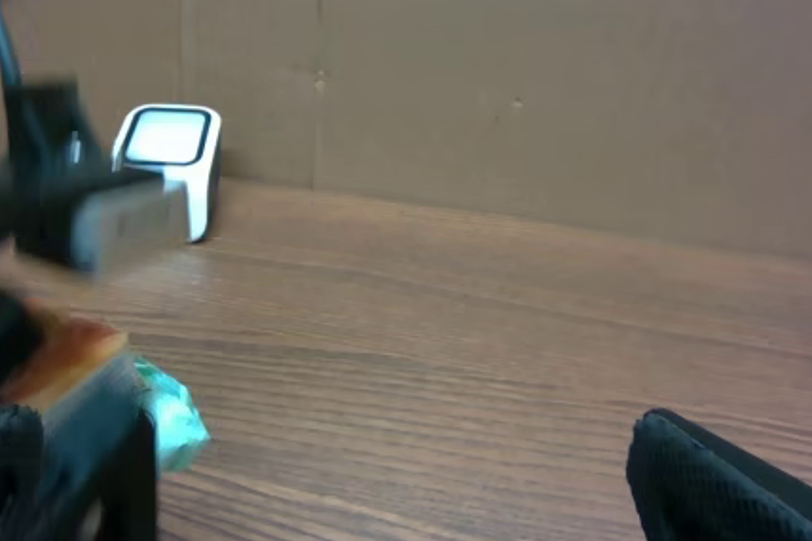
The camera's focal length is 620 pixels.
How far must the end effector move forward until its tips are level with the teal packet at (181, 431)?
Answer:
About 8.0 cm.
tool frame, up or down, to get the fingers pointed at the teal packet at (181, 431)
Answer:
Down.
